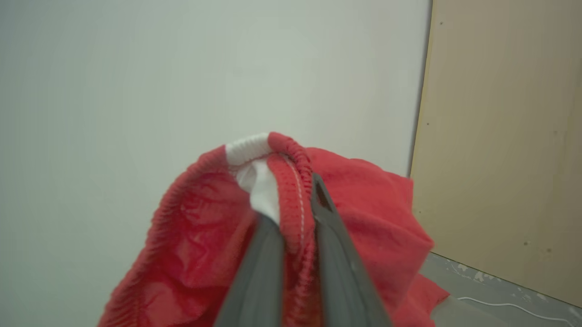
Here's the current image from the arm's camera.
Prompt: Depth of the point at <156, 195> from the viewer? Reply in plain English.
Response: The point at <156, 195> is at a depth of 0.425m.

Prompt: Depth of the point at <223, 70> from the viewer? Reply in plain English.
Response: The point at <223, 70> is at a depth of 0.439m.

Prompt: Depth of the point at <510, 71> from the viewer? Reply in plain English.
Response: The point at <510, 71> is at a depth of 0.711m.

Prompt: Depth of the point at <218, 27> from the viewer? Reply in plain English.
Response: The point at <218, 27> is at a depth of 0.418m.

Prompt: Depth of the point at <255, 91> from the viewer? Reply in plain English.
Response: The point at <255, 91> is at a depth of 0.490m.

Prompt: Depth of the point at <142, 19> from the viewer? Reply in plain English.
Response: The point at <142, 19> is at a depth of 0.346m.

